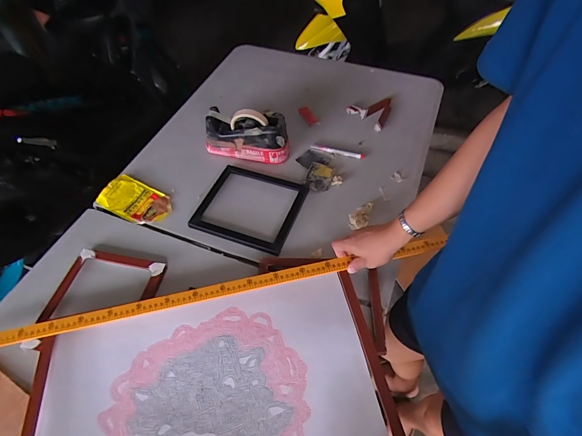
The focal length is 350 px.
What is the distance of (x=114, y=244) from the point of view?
0.746 m

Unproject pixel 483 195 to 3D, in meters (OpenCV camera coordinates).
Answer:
(0.199, -0.023, 0.359)

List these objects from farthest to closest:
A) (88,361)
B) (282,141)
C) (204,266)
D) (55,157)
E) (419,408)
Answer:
(55,157), (419,408), (282,141), (204,266), (88,361)

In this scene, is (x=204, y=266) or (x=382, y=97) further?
(x=382, y=97)

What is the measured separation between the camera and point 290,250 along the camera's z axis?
715mm

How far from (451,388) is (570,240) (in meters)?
0.314

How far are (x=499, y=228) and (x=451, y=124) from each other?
1838mm

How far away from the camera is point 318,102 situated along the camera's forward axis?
3.287 feet

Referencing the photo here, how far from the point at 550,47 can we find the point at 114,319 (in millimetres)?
683

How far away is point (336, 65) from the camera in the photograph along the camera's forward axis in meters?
1.069

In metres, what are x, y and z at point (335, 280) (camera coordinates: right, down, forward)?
(0.082, 0.115, 0.641)

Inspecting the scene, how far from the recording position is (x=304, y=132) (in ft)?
3.086

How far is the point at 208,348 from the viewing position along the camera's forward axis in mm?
593

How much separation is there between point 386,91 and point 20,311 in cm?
102.5

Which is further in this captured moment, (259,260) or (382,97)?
(382,97)

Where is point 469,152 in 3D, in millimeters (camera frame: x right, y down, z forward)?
(232, -85, 449)

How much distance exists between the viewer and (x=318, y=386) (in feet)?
1.825

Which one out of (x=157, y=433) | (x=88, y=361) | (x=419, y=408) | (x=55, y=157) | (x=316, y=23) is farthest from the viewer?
(x=316, y=23)

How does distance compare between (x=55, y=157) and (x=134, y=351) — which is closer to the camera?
(x=134, y=351)

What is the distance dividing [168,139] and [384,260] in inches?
25.81

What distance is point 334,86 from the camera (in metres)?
1.021

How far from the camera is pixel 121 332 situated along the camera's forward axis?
1.970 feet

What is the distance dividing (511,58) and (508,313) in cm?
24.0
